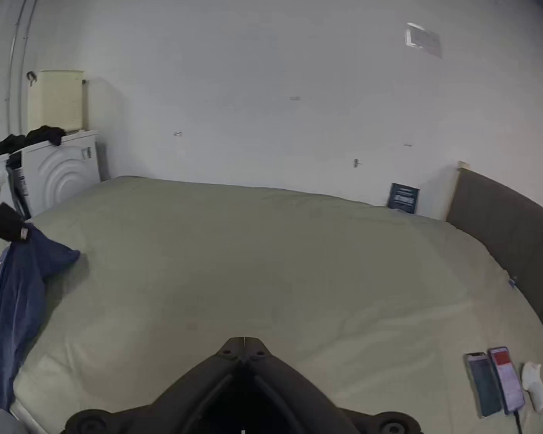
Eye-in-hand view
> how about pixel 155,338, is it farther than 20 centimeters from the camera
yes
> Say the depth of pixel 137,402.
Looks like 16.7 centimeters.
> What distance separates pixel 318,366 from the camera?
26.2 centimeters or so.
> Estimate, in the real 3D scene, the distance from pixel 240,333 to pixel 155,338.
The distance is about 13.4 centimeters.
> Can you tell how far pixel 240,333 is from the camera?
That's 30.2 centimeters.
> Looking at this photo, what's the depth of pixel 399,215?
Estimated at 93.0 centimeters.
